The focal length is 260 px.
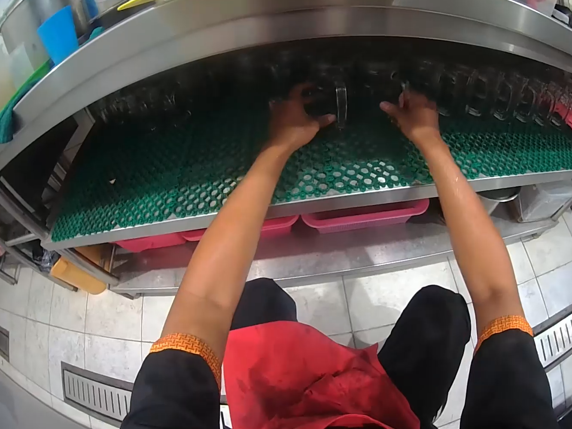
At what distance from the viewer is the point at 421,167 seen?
0.423m

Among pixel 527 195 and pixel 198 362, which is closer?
pixel 198 362

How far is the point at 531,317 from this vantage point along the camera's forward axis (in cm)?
61.4

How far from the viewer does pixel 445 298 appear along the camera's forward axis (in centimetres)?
45.2

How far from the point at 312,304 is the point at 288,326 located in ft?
1.086

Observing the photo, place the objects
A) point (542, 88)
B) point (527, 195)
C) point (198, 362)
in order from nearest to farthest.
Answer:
point (198, 362) < point (542, 88) < point (527, 195)

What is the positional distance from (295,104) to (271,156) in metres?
0.113

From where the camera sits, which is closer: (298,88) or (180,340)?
(180,340)

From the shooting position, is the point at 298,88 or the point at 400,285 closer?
the point at 298,88

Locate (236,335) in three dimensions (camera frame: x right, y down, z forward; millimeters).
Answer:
(-107, 243, 490)

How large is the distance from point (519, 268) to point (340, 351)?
0.845 meters

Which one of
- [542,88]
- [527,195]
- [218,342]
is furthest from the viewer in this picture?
[527,195]

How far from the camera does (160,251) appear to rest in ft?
2.796

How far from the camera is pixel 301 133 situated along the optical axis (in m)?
0.409

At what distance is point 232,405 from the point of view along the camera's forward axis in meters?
0.455

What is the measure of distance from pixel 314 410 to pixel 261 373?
0.126 meters

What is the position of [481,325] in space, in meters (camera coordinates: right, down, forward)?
(0.249, 0.150, 0.251)

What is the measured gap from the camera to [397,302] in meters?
0.778

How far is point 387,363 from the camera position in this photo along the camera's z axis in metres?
0.442

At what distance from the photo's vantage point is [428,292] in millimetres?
488

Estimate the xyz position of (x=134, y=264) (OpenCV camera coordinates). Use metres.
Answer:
(-0.569, 0.180, 0.850)

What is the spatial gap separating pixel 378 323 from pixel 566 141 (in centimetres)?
85.9

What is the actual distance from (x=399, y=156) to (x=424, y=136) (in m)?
0.094
